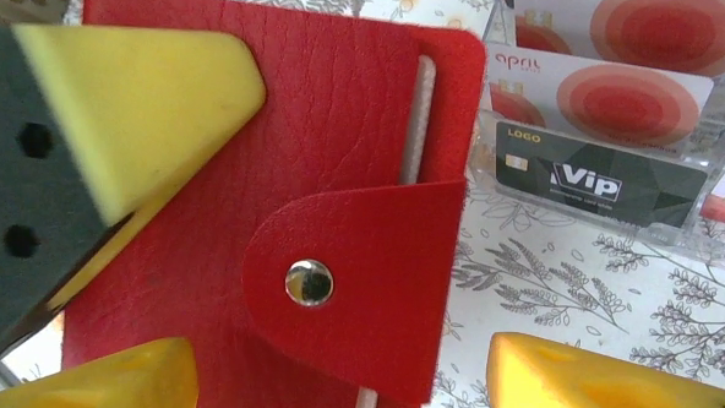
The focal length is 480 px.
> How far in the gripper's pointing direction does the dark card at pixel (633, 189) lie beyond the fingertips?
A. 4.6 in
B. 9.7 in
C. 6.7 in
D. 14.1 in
A.
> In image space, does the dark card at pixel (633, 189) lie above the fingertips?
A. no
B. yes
B.
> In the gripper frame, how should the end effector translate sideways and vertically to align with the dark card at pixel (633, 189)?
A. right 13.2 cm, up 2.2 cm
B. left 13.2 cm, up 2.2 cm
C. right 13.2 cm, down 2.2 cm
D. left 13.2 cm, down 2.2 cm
C.
